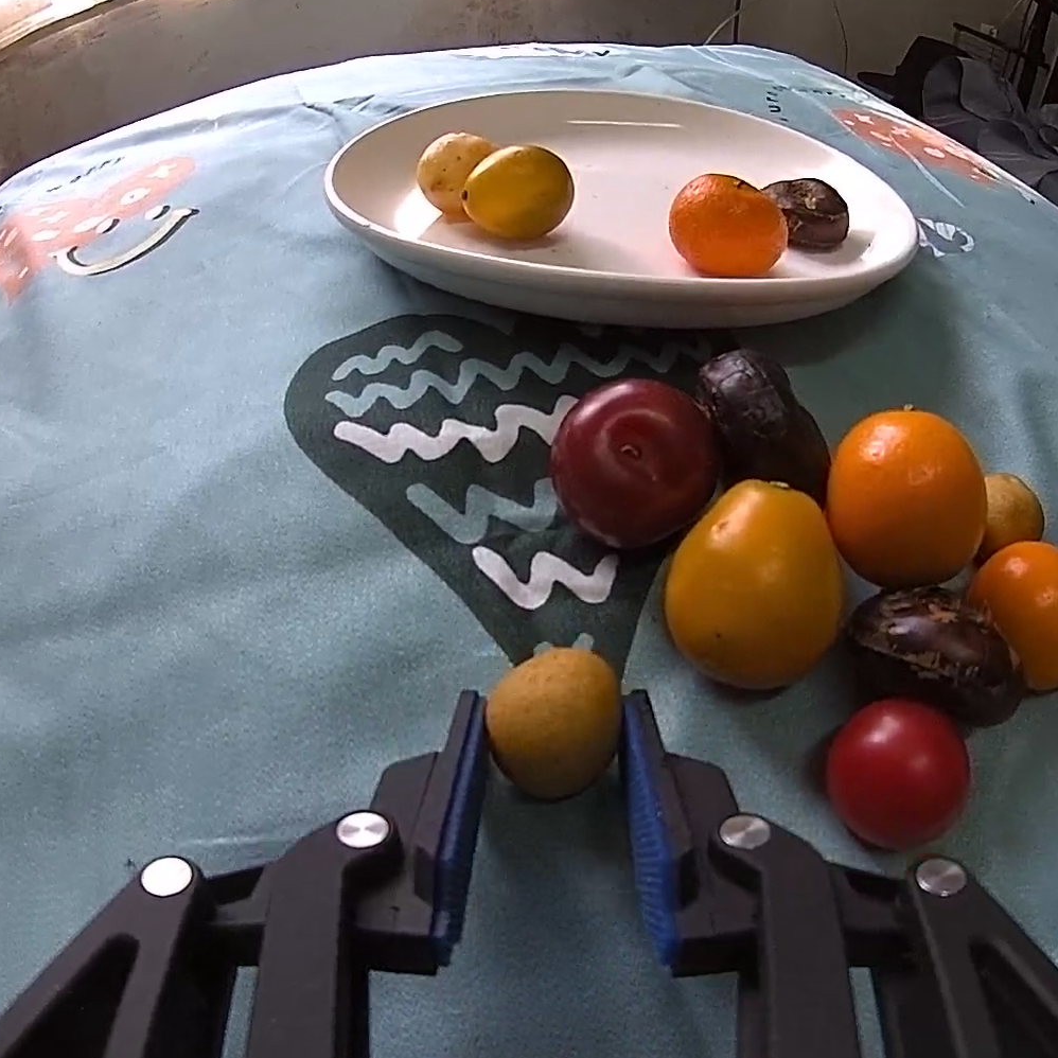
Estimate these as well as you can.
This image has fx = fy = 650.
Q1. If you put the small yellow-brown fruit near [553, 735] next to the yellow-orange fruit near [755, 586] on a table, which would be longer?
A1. yellow-orange fruit

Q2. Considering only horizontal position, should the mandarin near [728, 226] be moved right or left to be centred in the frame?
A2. left

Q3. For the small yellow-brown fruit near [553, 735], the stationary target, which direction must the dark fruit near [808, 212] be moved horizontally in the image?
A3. left

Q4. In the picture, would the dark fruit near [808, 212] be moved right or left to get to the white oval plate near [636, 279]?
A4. left

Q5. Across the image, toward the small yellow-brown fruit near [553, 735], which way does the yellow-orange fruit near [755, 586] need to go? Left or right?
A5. left

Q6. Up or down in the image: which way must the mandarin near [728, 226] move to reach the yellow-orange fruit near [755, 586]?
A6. down

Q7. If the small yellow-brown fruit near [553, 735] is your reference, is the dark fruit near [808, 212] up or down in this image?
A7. up

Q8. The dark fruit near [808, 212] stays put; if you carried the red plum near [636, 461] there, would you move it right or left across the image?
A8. right

